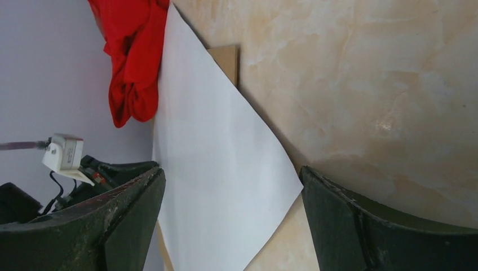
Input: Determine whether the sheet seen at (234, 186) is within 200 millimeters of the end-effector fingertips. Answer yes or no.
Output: Yes.
